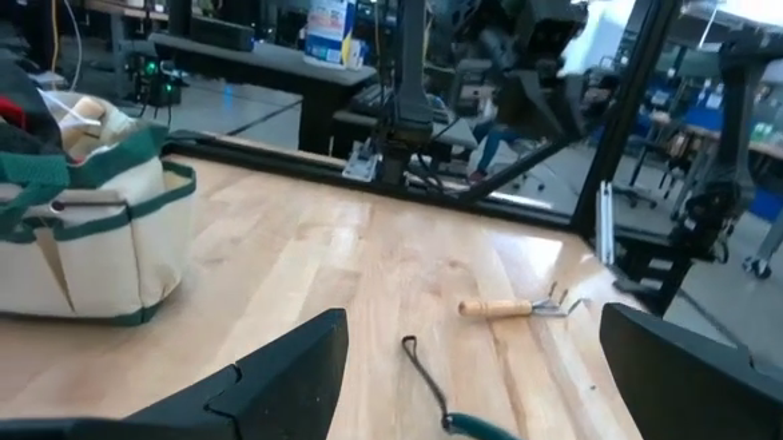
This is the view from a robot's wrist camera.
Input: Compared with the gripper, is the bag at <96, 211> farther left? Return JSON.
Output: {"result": true}
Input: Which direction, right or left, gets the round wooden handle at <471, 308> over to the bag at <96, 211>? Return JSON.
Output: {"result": "left"}
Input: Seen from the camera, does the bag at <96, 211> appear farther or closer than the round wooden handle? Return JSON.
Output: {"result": "closer"}
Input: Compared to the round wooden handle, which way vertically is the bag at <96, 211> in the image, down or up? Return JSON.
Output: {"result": "up"}
